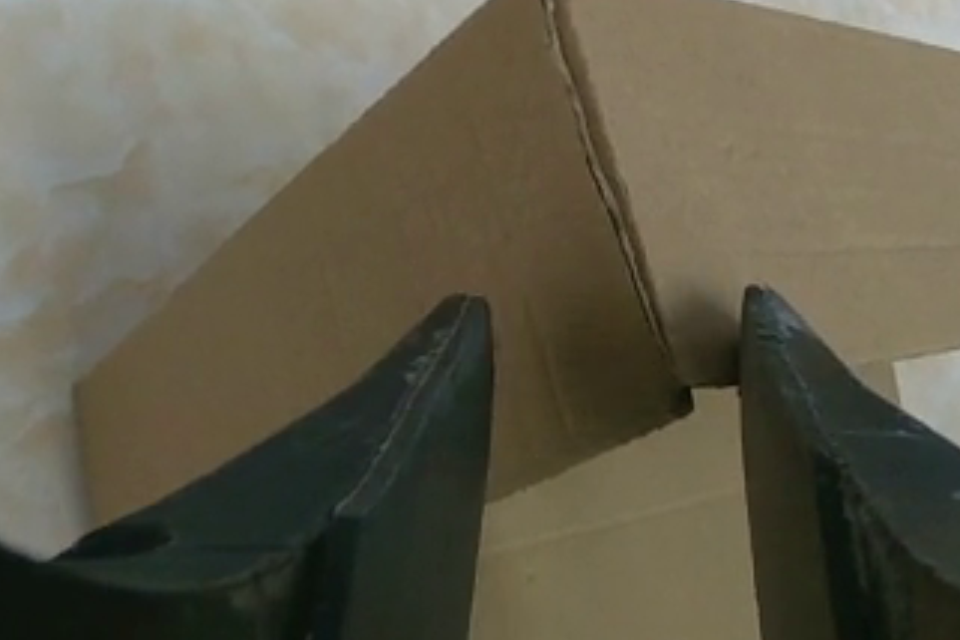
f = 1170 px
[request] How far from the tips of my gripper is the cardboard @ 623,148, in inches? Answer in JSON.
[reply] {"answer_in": 0.9}
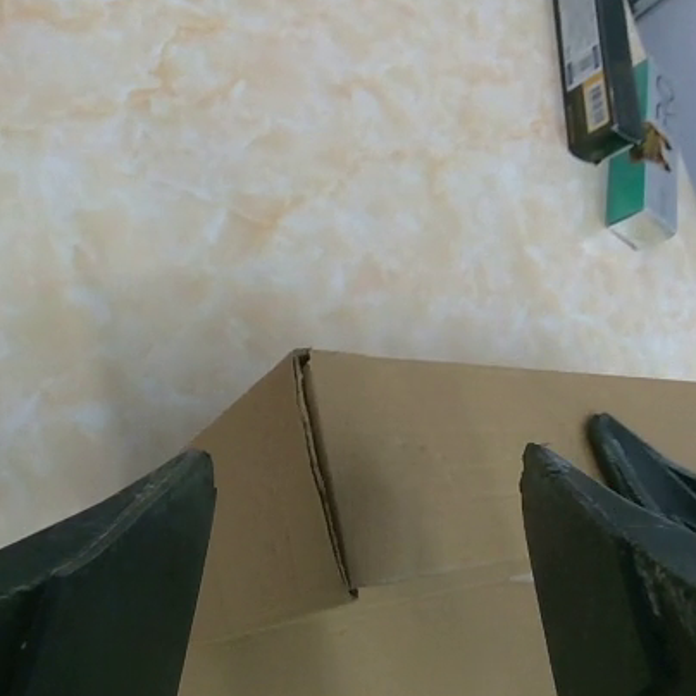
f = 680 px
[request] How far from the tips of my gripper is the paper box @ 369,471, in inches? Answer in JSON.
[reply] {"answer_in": 1.0}
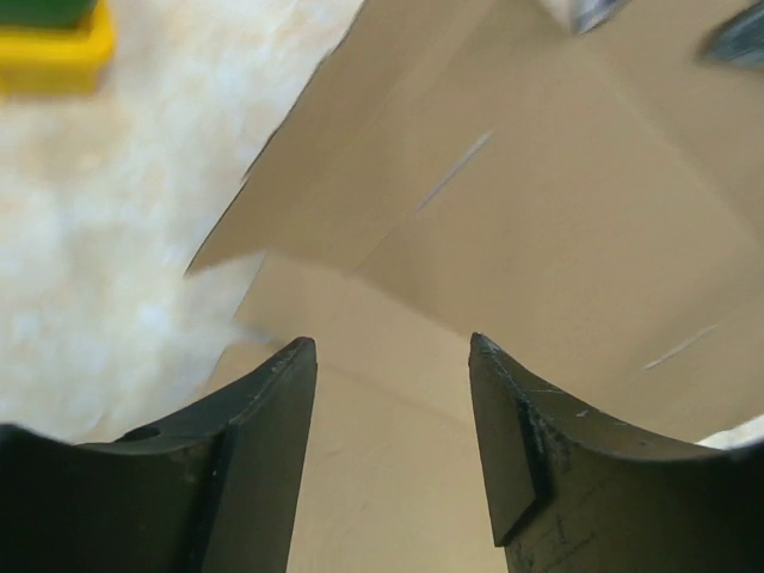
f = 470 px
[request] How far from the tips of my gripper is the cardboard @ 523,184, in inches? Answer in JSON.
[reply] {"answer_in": 6.2}
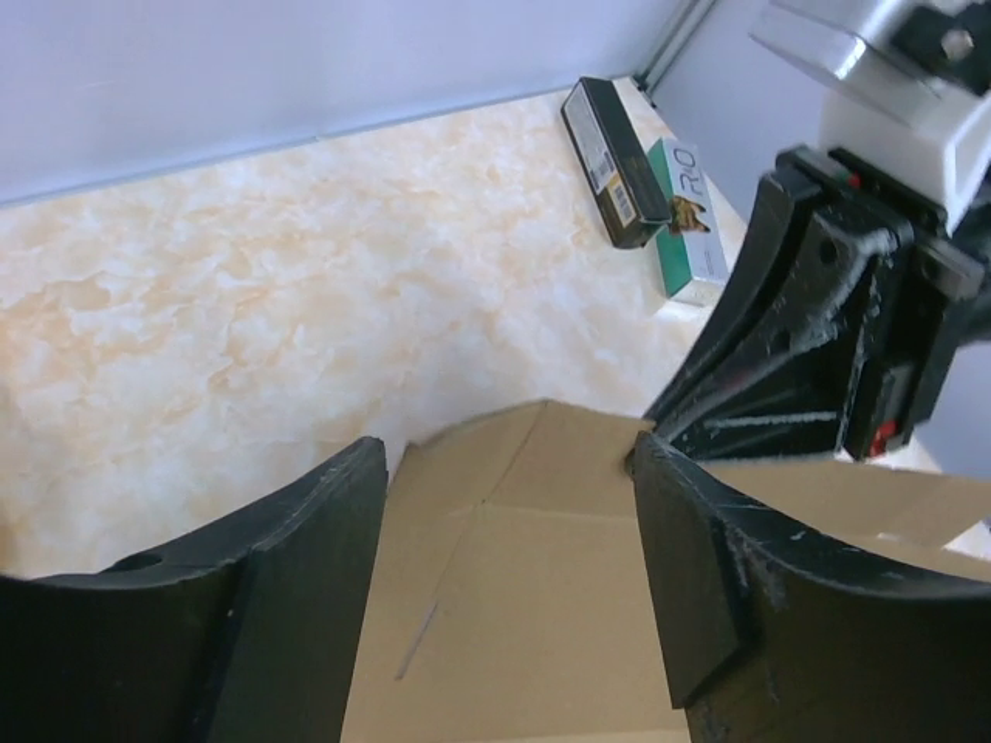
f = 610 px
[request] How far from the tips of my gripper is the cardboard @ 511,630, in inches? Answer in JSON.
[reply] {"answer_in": 7.1}
